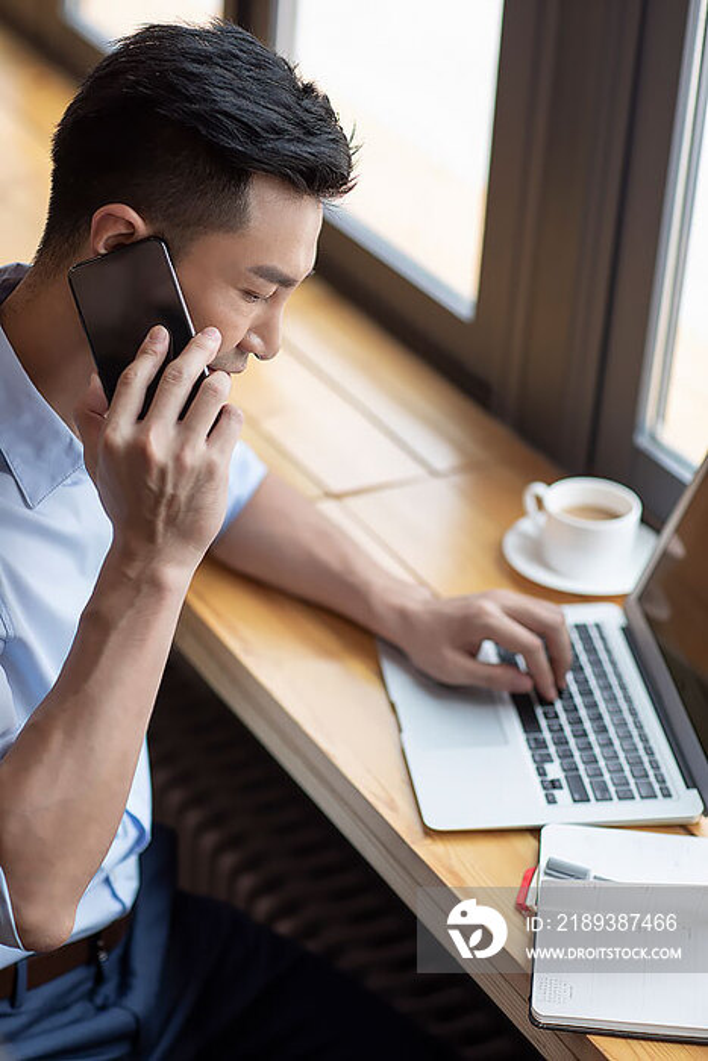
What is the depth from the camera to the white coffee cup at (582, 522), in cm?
158.2
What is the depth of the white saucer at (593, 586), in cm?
160.1
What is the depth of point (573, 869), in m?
1.161
